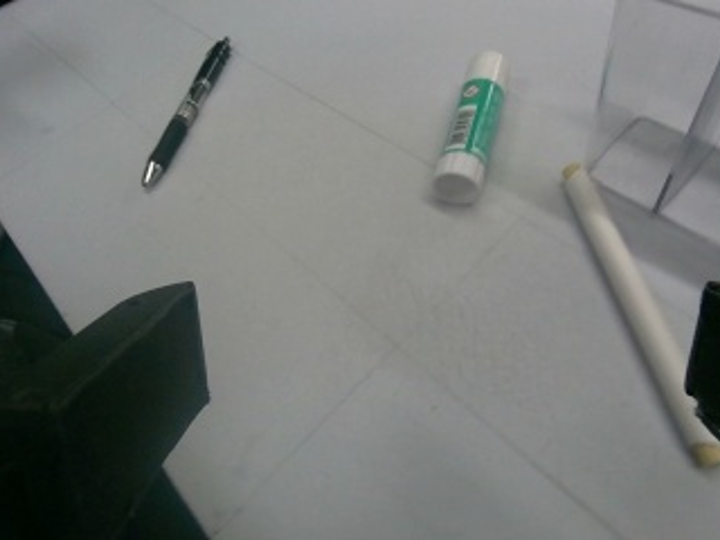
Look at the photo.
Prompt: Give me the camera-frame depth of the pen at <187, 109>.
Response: 34.3 cm

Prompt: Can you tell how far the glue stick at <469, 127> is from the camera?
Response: 25.1 cm

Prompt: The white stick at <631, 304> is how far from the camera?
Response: 19.9 cm

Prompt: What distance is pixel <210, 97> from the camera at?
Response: 35.9 cm

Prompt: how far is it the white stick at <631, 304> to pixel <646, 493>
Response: 7.4 cm

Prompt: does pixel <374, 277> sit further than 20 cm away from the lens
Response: Yes

